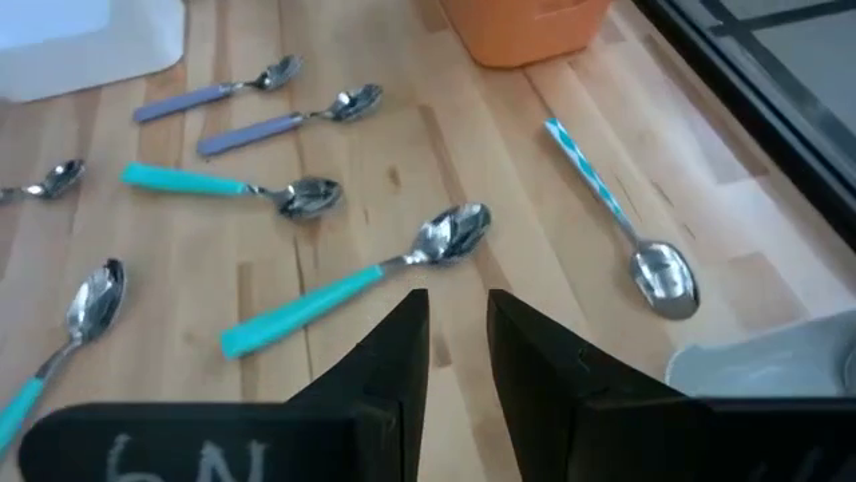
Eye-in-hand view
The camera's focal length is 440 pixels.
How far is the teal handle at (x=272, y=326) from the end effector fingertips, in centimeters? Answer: 20.2 cm
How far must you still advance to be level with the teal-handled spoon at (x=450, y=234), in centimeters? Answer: 18.2 cm
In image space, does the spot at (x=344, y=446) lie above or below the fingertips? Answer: below
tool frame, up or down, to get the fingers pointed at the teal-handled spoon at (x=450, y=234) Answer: down
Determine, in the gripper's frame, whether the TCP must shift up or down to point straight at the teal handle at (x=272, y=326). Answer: down
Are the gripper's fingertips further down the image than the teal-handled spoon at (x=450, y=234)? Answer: yes
